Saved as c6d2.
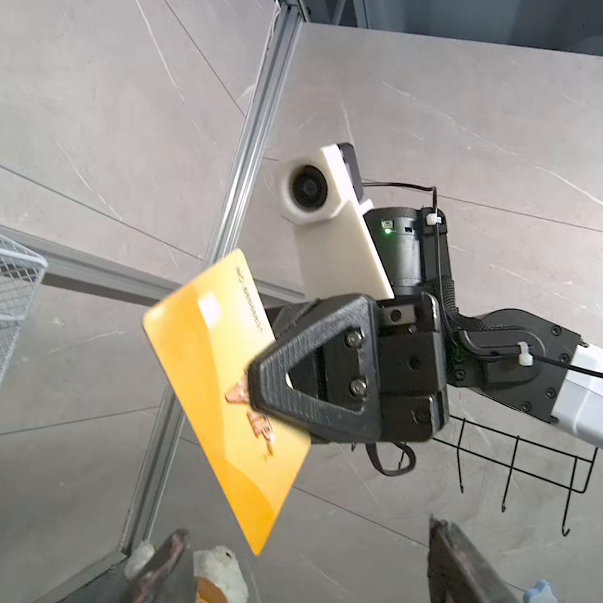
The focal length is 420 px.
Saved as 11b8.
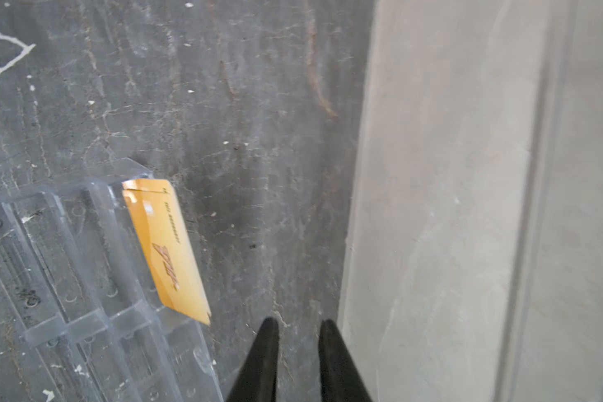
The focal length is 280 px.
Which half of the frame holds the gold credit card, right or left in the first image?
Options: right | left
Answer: left
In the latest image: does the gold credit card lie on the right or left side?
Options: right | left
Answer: left
